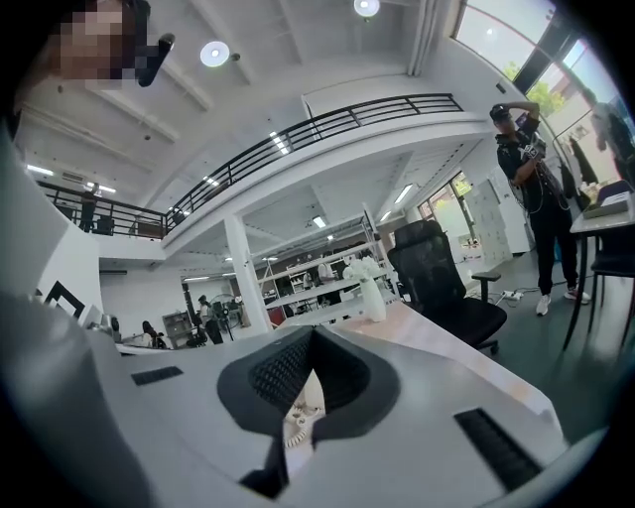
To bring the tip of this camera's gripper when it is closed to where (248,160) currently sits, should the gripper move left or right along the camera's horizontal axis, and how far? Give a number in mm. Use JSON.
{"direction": "left", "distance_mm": 1329}

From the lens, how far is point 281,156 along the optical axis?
8.241 ft

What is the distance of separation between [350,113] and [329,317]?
3530 millimetres

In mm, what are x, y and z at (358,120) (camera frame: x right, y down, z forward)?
(766, -2330, 2099)

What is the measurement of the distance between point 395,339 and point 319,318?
72.23 inches

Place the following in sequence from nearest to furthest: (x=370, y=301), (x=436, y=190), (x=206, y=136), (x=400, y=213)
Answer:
(x=370, y=301)
(x=206, y=136)
(x=436, y=190)
(x=400, y=213)

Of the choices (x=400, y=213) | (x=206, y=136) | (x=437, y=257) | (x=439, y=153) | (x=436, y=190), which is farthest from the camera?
(x=400, y=213)

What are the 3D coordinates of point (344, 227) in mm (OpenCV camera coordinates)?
(510, -419, 2560)

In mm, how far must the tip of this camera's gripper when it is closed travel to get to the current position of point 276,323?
2807

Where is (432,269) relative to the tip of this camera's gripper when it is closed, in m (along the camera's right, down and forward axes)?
(0.899, 0.082, 0.866)

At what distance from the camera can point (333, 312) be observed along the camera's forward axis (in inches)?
83.85

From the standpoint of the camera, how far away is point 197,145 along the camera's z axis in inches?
114.99

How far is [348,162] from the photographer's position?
1945mm

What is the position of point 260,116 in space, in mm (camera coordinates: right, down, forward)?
(-1654, -4067, 3436)

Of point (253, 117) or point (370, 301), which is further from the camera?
point (253, 117)

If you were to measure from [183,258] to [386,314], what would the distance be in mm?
5194

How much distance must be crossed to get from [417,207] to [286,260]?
584.5 centimetres

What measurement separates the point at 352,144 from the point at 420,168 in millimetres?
2382

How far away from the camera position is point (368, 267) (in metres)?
0.535

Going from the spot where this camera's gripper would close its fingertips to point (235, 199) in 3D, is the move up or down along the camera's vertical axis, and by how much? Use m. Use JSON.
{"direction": "up", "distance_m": 0.936}

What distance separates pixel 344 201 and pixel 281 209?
1.710 metres

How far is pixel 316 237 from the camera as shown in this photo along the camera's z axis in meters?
2.502

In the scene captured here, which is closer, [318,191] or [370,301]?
[370,301]

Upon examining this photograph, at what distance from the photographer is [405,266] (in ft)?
3.557

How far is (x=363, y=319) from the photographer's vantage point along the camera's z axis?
621mm

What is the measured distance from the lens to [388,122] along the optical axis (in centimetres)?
174.8

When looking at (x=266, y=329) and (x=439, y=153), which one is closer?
(x=266, y=329)
